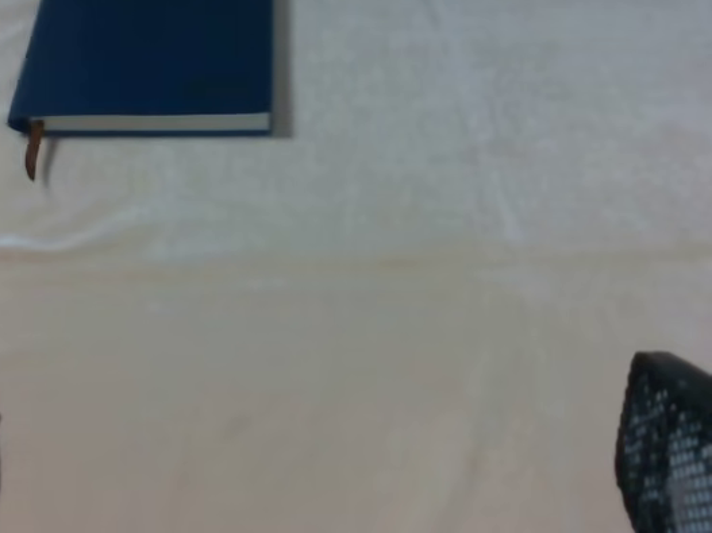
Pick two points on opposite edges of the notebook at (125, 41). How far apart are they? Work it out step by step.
Real size ≈ 15.6 cm
Opposite edges: (28, 44), (272, 38)
Size in the image = √((272 − 28)² + (44 − 38)²) = 244 px
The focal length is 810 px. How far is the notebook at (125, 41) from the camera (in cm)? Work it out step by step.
Distance from the camera = focal length × real size / size in the image = 810 × 15.6 / 244 = 51.8 cm
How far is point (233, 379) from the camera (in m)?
0.40
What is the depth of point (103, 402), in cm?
39.0
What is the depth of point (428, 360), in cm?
40.0
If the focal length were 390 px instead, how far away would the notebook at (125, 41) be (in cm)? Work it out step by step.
Distance from the camera = focal length × real size / size in the image = 390 × 15.6 / 244 = 24.9 cm
